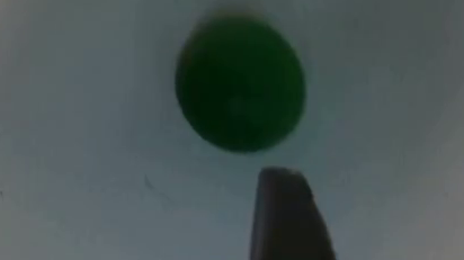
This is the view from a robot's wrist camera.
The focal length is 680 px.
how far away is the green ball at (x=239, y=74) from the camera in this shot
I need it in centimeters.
Close to 24.8 cm.
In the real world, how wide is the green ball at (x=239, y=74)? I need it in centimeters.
My estimate is 4.8 cm.
